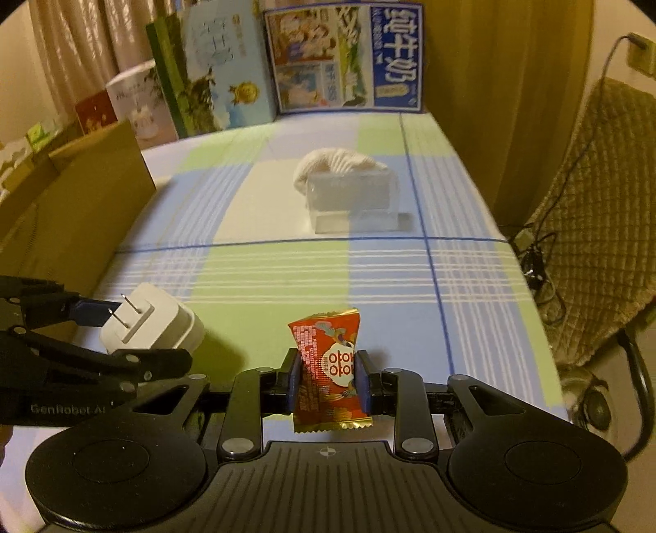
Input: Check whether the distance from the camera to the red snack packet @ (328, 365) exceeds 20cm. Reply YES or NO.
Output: NO
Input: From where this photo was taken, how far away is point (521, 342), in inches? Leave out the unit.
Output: 8.0
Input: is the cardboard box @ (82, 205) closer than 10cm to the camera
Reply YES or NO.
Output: NO
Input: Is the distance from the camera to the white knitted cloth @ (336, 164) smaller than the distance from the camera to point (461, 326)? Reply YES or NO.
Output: NO
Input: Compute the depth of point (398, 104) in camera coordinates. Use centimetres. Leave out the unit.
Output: 48.9
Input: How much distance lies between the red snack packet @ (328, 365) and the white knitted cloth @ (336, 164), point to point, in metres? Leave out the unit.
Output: 0.227
